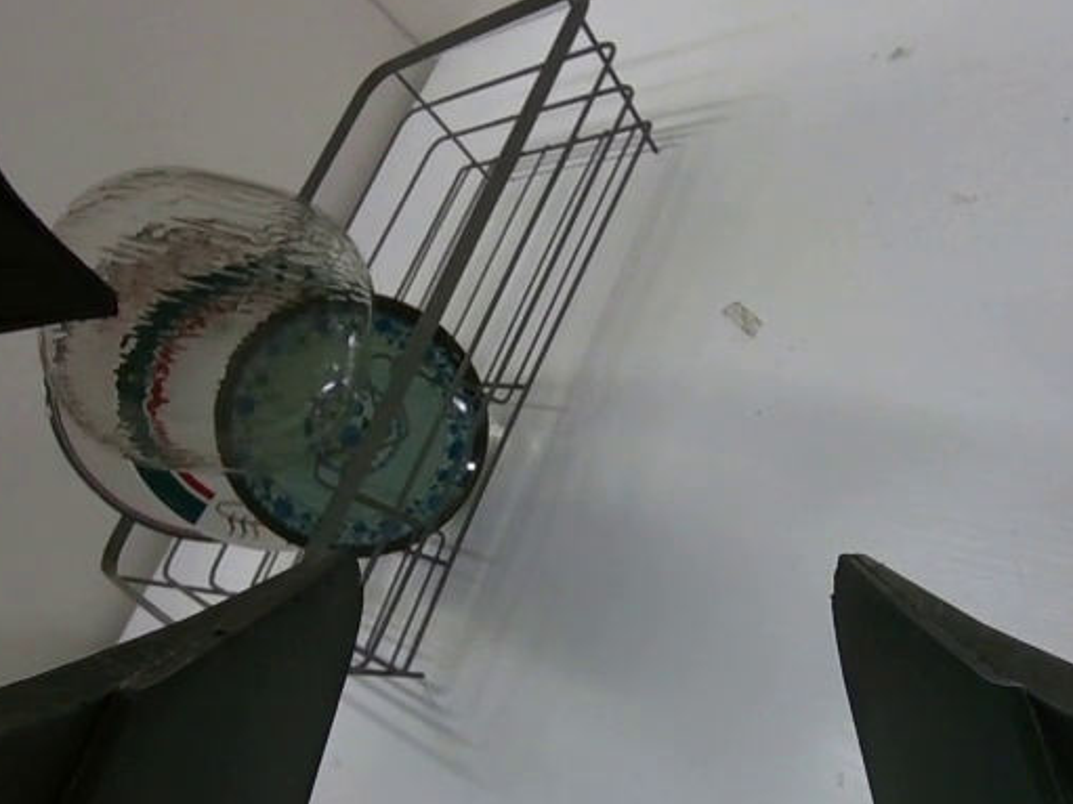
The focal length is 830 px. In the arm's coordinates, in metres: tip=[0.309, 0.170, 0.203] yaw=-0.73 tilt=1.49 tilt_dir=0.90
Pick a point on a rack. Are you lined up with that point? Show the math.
Rack: at (484, 213)
Spot straight below the gripper: (953, 778)
Offset right in the image: about -0.139 m
Offset up in the image: about 0.274 m
Image right, in the arm's axes = (cos(yaw), sin(yaw)) = (cos(-0.73), sin(-0.73)) = (0.745, -0.667)
Image up, in the arm's axes = (-sin(yaw), cos(yaw)) = (0.667, 0.745)
Move = offset right * image right + offset up * image up = -0.139 * (0.745, -0.667) + 0.274 * (0.667, 0.745) = (0.079, 0.297) m
Goal = tip + move = (0.309, 0.170) + (0.079, 0.297) = (0.388, 0.467) m
Length of the move = sqrt(0.079^2 + 0.297^2) = 0.307 m
Lined up (within 0.02 m)? 0.307 >= 0.02, so no
